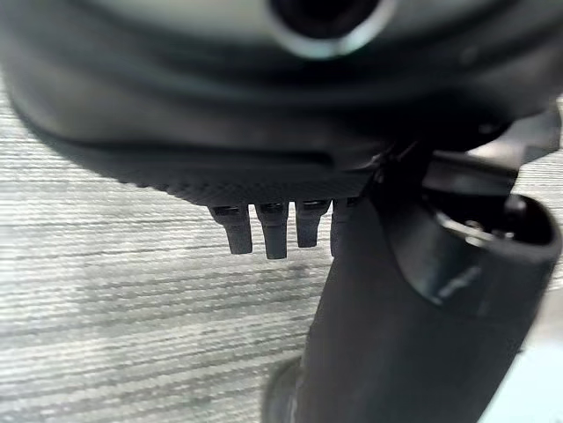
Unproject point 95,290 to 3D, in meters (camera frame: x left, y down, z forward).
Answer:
(0.124, 0.042, 0.167)

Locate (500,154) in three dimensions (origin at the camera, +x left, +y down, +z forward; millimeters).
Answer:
(-42, -14, 55)

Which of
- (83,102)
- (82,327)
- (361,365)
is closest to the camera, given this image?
(83,102)

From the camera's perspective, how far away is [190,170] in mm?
66

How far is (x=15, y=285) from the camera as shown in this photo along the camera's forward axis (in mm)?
157

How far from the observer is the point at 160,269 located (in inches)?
7.13

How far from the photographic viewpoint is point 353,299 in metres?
0.071

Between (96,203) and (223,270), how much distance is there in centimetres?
10.1

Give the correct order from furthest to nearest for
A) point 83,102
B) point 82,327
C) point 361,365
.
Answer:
point 82,327
point 361,365
point 83,102

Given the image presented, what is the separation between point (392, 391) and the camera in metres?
0.065

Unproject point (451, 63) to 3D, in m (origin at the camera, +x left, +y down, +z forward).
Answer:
(-0.027, -0.027, 0.045)

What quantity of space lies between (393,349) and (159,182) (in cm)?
7.2

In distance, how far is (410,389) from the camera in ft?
0.208

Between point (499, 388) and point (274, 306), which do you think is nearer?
point (499, 388)

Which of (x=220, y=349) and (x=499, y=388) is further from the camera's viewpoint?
(x=220, y=349)

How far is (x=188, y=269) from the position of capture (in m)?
0.185

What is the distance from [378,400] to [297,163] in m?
0.063

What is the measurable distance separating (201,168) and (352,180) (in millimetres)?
41

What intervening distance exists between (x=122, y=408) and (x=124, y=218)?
0.379 ft

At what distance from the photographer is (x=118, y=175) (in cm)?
6.5

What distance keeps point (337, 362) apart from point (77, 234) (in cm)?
18.7

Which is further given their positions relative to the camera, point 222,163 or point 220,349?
point 220,349

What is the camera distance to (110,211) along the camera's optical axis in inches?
7.38
